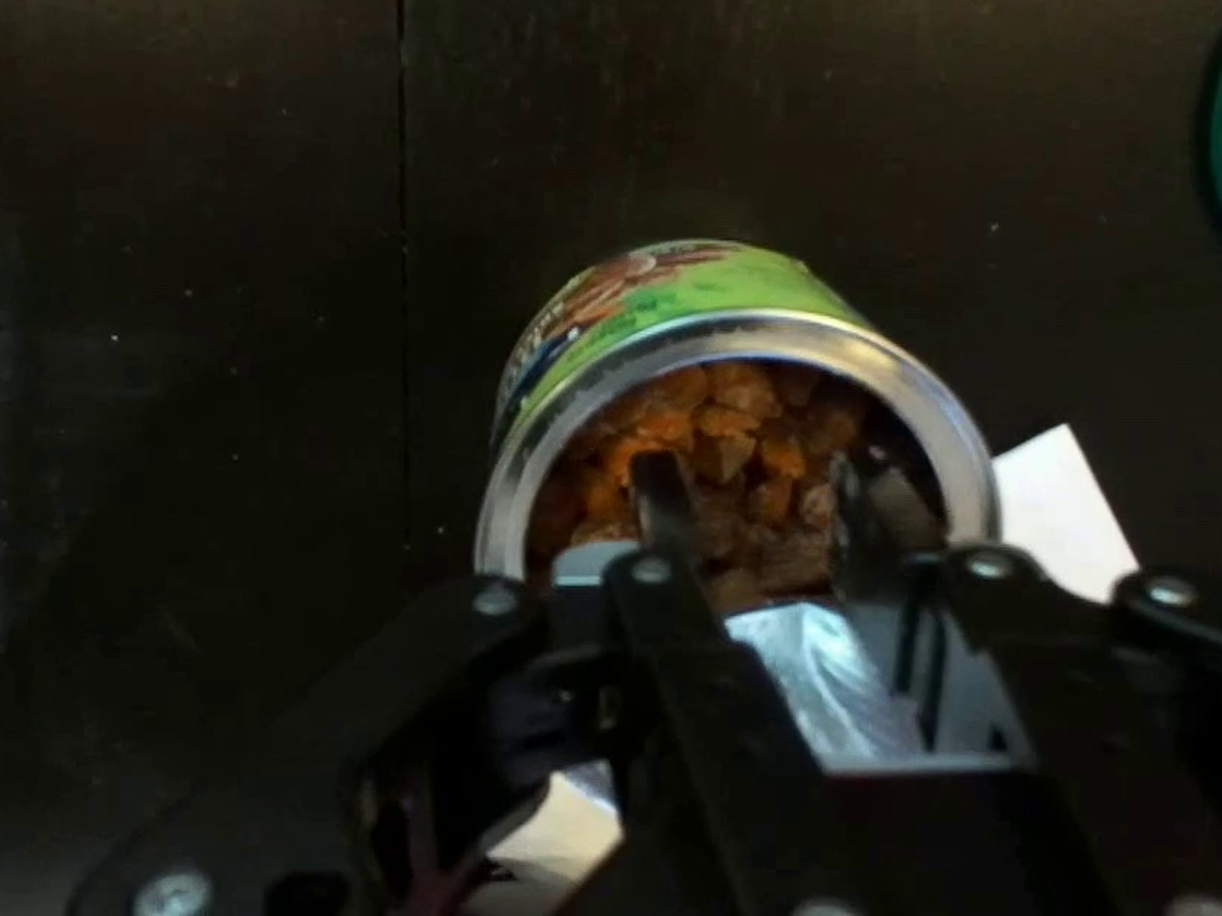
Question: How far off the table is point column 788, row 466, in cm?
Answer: 5.2

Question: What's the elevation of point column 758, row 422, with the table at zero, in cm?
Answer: 5.0

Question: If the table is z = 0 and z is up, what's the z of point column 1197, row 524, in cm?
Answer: 0.0

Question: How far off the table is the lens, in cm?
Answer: 21.9

